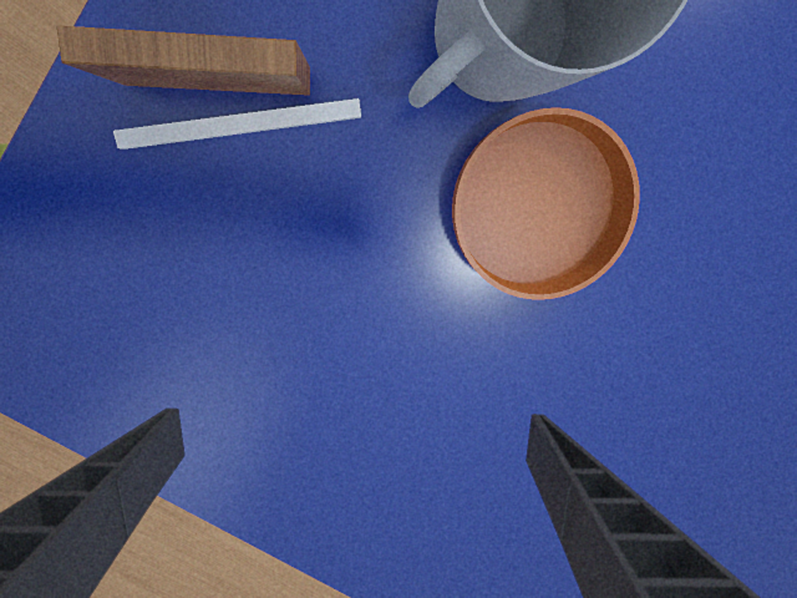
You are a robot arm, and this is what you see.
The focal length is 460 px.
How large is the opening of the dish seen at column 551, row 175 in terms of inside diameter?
Approx. 111mm

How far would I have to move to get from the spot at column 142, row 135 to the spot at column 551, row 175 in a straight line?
Approx. 255mm

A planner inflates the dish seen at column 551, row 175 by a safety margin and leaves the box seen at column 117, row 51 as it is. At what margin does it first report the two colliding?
Approx. 102mm

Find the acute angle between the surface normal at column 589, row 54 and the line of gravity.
Approx. 87 deg

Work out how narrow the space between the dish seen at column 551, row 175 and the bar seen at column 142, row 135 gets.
Approx. 70mm

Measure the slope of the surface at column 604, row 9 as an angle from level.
Approx. 87 deg

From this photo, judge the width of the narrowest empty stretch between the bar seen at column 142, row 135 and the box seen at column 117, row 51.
Approx. 6mm

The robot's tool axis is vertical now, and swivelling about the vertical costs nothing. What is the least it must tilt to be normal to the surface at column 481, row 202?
Approx. 0 deg

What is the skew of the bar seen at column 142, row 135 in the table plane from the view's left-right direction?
Approx. 7 deg

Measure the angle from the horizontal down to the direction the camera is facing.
Approx. 74 deg

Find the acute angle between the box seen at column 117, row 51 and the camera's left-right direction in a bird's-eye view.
Approx. 2 deg

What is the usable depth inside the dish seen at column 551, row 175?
Approx. 21mm

